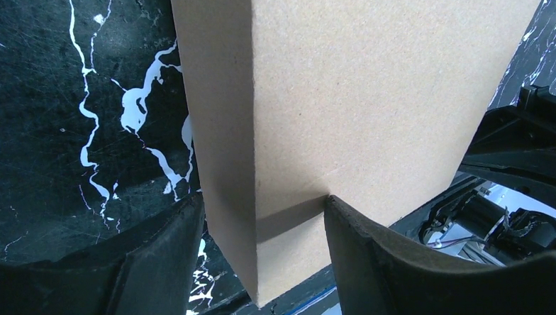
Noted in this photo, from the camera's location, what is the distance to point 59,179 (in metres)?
0.129

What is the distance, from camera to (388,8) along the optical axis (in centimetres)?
10.2

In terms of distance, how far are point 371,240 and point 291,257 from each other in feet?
0.234

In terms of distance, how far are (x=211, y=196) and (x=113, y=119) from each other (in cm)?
5.9

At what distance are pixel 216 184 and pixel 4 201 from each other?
0.087 metres

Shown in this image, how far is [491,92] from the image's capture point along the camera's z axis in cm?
19.2

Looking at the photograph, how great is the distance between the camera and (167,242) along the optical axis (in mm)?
93

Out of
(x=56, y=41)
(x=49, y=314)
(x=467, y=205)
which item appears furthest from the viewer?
(x=467, y=205)

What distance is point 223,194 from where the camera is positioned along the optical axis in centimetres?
14.3

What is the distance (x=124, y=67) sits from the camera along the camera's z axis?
12.2cm

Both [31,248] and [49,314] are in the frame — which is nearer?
[49,314]

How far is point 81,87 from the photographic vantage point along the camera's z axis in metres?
0.116

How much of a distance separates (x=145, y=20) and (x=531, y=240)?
0.551 meters

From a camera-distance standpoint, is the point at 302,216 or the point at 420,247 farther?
the point at 302,216

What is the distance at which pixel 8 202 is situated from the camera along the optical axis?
121 mm

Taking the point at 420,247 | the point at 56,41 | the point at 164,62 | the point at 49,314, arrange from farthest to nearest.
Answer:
1. the point at 164,62
2. the point at 56,41
3. the point at 420,247
4. the point at 49,314

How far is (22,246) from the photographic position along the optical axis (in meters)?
0.133

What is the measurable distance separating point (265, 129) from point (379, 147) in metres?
0.069

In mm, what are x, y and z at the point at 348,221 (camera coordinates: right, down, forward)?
(24, 22, 105)

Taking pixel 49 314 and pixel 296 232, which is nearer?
pixel 49 314

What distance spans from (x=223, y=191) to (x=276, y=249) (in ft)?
0.118

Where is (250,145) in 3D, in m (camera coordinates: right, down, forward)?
(-0.009, -0.004, 0.102)

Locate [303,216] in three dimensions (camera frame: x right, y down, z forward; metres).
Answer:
(0.012, 0.027, 0.139)
